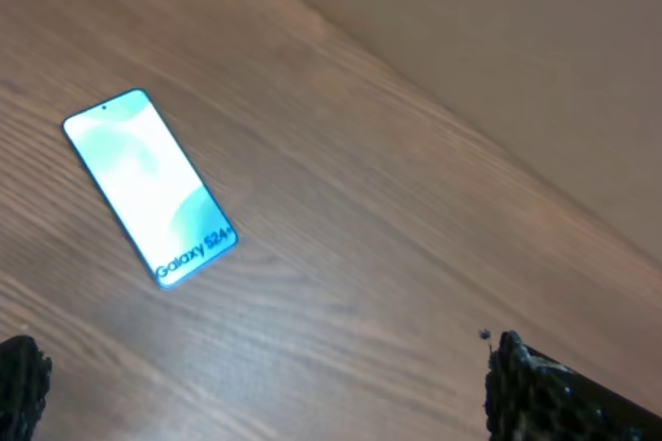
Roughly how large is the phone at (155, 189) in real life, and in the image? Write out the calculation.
Physical size ≈ 15.8 cm
Endpoints: (103, 103), (202, 266)
Apparent size = √((202 − 103)² + (266 − 103)²) = 191 px
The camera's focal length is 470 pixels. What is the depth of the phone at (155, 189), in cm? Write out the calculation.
Distance from the camera = focal length × physical size ÷ apparent size = 470 × 15.8 ÷ 191 = 38.9 cm
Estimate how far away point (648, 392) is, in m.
0.495
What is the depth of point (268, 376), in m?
0.376
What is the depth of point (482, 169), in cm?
51.3
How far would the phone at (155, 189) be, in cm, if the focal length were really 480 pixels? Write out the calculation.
Distance from the camera = focal length × physical size ÷ apparent size = 480 × 15.8 ÷ 191 = 39.7 cm
